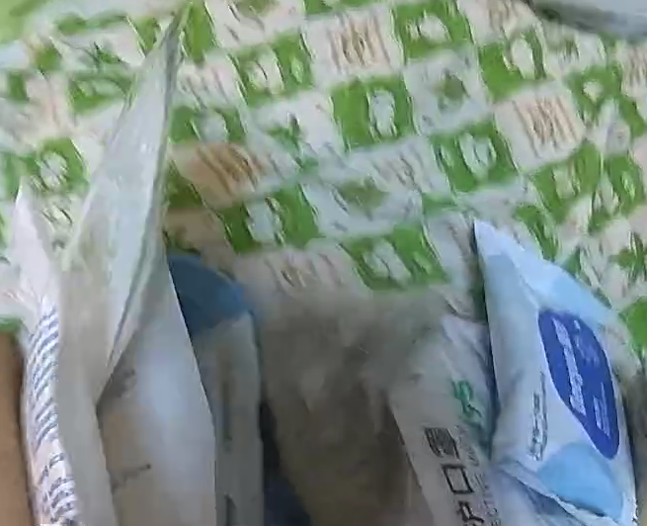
what depth is pixel (623,127) at
Answer in m. -> 0.307 metres.
what depth is pixel (46,111) at
Answer in m. -> 0.296 metres.
what depth is pixel (19,413) at
Answer in m. -> 0.201 metres.
what depth is pixel (220,268) at
Answer in m. -> 0.260 metres.
what depth is pixel (510,390) at
Answer in m. -> 0.193 metres.
